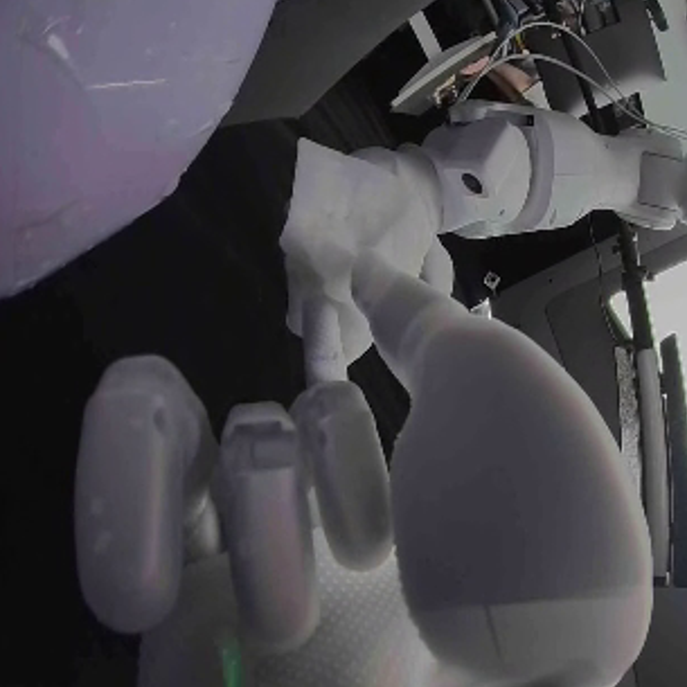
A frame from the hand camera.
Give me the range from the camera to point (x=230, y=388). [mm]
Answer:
683
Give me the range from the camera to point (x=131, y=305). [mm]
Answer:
535
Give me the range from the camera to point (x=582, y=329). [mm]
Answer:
1830
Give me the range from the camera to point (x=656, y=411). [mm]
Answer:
339
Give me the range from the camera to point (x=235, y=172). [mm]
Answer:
867
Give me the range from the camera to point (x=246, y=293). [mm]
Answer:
799
